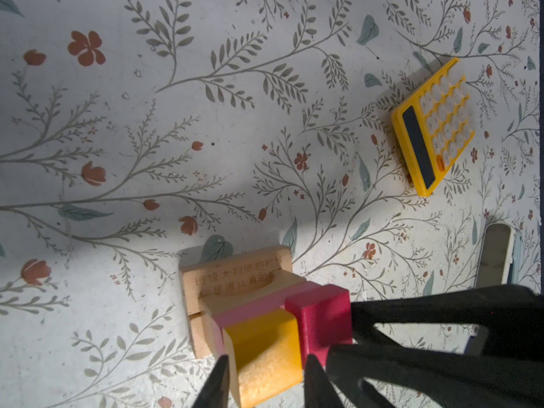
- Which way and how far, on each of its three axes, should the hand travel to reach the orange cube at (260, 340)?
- 2 mm left, 2 mm up and 12 mm forward, relative to the hand.
